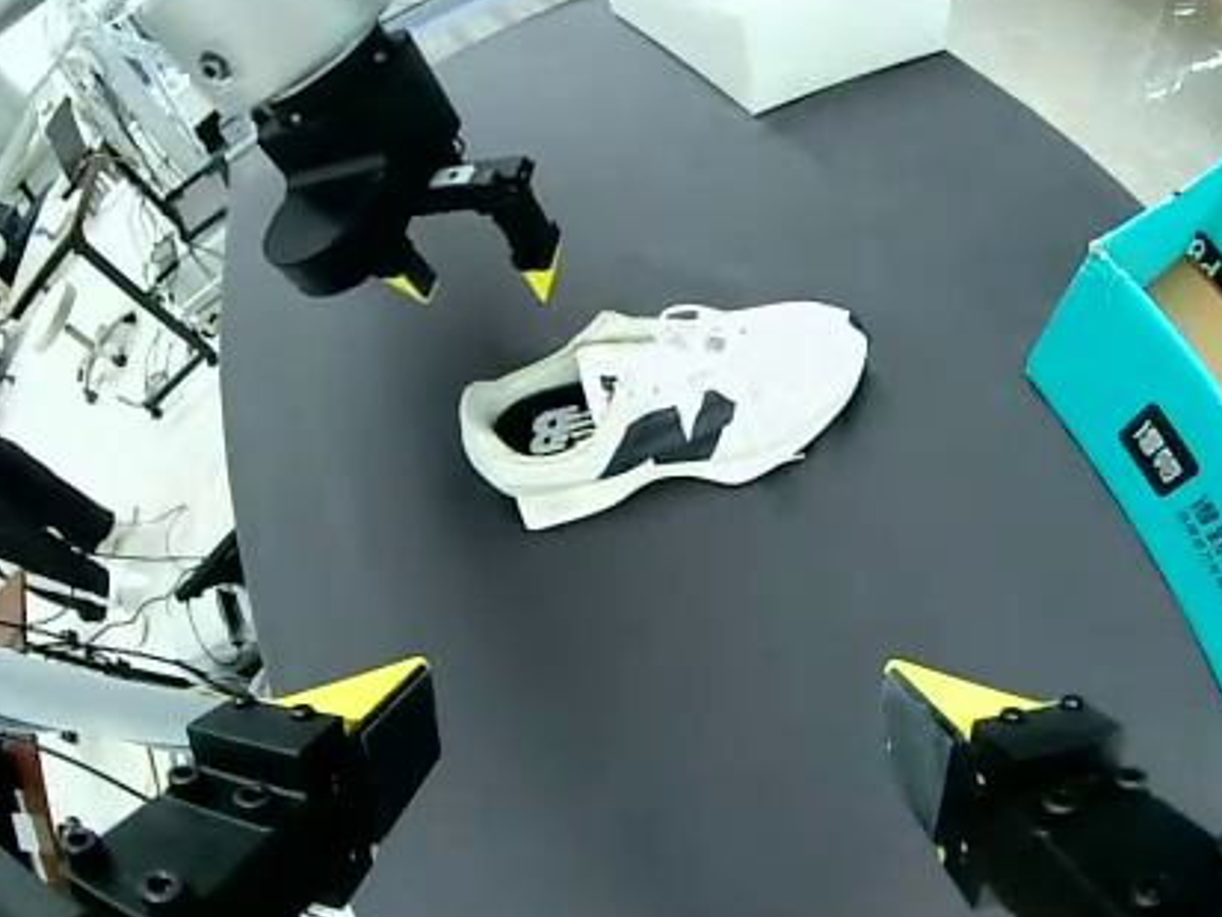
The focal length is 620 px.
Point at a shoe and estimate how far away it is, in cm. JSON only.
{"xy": [696, 391], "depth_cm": 39.6}
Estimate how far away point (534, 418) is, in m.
0.430
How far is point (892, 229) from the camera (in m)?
0.515
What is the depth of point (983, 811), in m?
0.066
